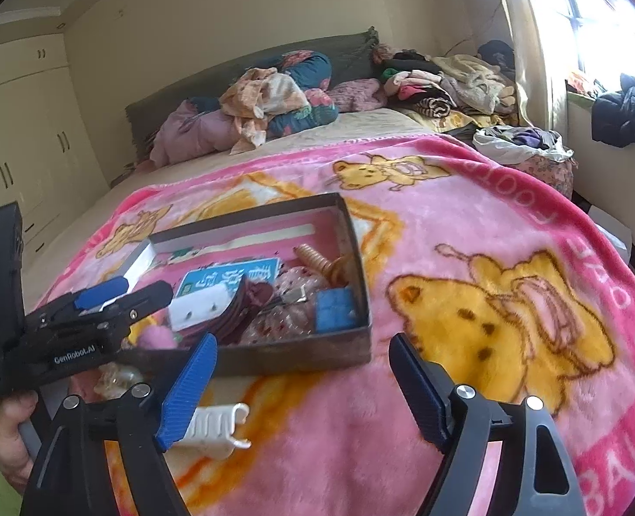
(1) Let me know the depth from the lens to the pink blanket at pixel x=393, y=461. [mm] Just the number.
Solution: 118
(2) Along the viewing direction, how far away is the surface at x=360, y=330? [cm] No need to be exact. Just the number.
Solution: 16
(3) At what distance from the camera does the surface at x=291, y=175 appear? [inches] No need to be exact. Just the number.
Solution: 22
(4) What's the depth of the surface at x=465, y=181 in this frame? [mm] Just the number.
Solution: 382
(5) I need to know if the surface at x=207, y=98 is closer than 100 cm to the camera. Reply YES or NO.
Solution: NO
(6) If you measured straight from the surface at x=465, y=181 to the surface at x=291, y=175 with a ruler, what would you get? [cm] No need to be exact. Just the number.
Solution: 35
